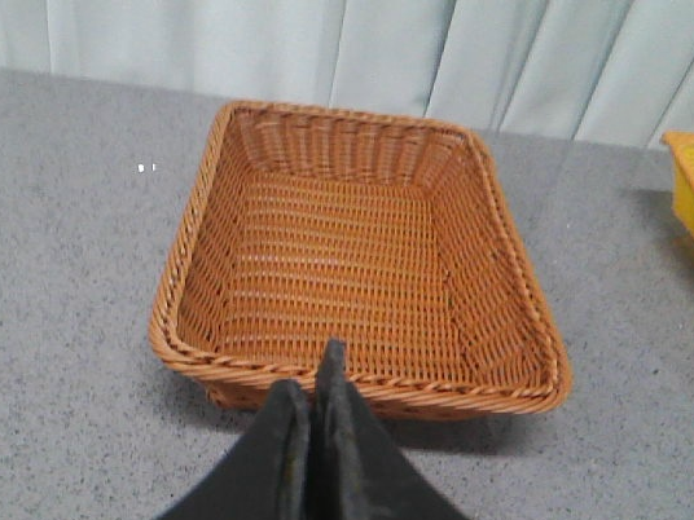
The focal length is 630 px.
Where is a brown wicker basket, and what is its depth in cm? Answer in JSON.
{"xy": [358, 227], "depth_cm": 54.9}
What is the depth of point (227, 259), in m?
0.478
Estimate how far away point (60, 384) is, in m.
0.395
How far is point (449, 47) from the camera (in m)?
0.699
